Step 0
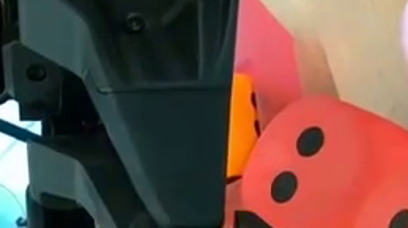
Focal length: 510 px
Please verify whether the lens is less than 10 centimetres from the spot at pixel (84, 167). nope
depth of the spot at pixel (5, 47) 16.1 centimetres
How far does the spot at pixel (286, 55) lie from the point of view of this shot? 47.4 centimetres
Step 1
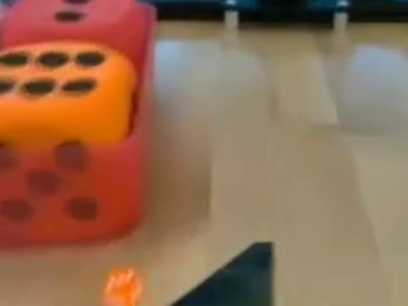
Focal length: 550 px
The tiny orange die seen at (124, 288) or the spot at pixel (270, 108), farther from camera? the spot at pixel (270, 108)
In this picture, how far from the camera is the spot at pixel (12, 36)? 34.9 centimetres
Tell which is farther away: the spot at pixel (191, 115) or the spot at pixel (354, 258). the spot at pixel (191, 115)
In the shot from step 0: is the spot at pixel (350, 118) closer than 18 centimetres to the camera nope
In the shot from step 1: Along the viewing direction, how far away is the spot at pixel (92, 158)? 27.4 centimetres
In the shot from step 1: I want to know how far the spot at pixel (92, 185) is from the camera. 28.3 centimetres
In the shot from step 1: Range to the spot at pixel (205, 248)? 31.1 centimetres
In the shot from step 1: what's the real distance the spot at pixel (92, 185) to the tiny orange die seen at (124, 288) 5.3 centimetres
